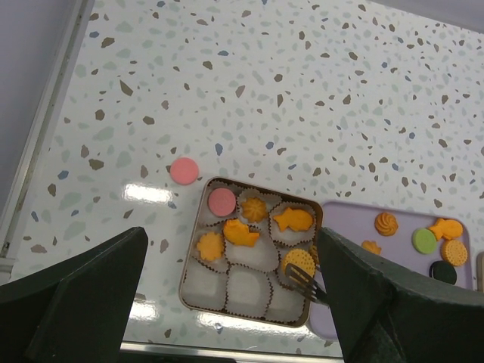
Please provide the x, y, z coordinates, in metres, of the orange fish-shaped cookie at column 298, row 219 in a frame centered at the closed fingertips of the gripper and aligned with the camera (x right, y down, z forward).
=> (0.090, 0.032, 0.321)
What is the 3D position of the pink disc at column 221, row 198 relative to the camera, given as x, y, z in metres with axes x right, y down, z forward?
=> (-0.039, 0.022, 0.453)
